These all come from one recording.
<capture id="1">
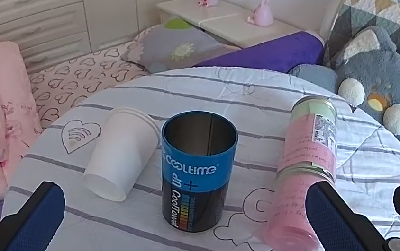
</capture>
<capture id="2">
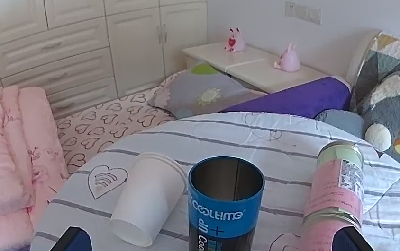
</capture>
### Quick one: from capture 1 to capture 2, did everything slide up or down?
down

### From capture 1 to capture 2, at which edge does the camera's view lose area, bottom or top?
bottom

